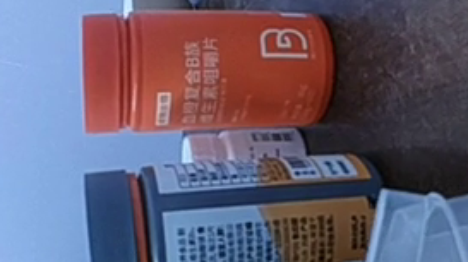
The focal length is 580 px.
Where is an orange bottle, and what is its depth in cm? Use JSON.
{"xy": [162, 69], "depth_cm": 21.8}
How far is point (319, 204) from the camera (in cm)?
20.0
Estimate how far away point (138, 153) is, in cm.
66.1
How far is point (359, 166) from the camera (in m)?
0.215
